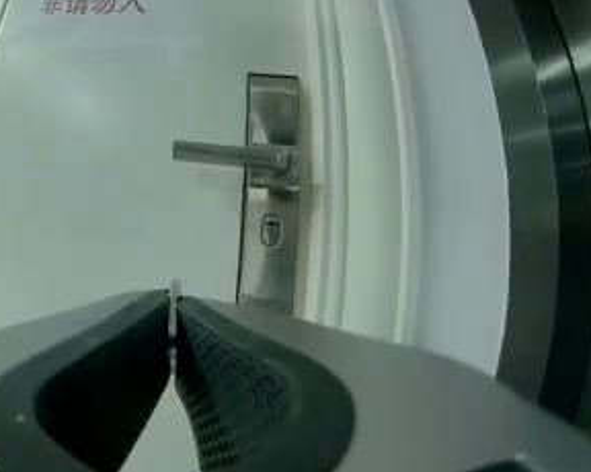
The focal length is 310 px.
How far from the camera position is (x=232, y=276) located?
386 mm

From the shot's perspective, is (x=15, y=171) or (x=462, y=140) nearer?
(x=15, y=171)

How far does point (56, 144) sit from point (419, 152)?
0.49 metres

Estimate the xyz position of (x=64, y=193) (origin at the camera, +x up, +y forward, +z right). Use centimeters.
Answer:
(3.9, 32.1, -29.0)

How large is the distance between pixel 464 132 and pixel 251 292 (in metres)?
0.37

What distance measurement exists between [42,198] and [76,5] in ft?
1.04

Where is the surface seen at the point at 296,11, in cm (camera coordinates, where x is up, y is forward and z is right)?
(33.2, 39.9, 2.3)

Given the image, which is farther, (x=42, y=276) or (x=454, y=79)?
(x=454, y=79)

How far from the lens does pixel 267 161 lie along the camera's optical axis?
326 millimetres

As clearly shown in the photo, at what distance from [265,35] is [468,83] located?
0.32 m

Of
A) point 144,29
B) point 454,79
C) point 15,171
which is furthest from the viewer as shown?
point 454,79

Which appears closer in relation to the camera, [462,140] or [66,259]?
[66,259]

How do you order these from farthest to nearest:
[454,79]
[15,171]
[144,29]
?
[454,79] → [144,29] → [15,171]

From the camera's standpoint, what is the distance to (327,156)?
0.38m

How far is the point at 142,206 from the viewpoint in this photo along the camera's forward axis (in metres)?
0.35

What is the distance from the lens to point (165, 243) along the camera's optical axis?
36.2 cm

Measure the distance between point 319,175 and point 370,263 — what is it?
119 mm

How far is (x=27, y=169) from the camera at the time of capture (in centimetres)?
30.3

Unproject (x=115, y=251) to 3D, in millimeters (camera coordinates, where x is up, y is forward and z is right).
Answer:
(-29, 345, -215)

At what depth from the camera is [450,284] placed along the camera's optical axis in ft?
1.41

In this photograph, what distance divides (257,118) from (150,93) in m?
0.15

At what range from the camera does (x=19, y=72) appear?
0.930ft

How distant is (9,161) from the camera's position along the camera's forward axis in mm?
293
